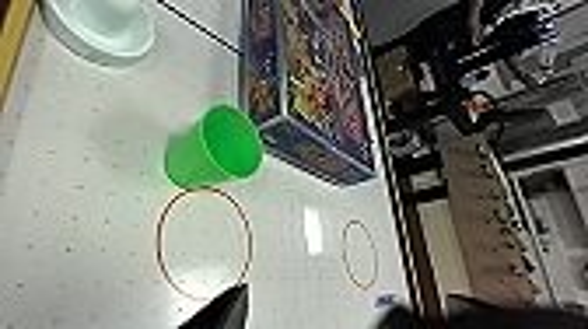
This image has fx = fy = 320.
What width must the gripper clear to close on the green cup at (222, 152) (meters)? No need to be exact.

approximately 0.10 m

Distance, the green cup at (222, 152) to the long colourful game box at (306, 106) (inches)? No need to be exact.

approximately 6 in

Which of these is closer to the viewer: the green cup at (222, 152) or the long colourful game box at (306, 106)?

the green cup

